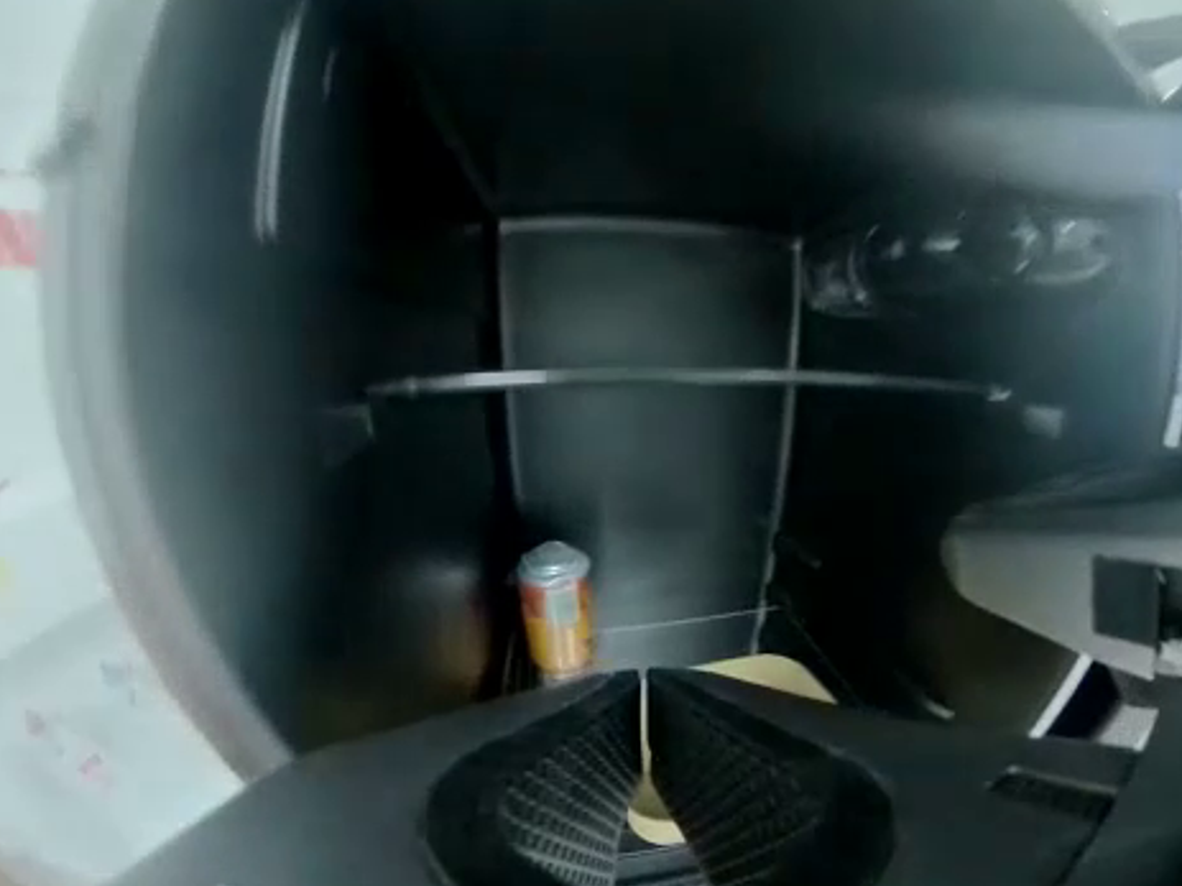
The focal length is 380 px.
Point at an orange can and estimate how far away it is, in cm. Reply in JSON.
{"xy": [555, 606], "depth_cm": 30.1}
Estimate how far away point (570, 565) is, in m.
0.31
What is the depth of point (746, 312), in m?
0.34
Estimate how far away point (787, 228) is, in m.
0.30
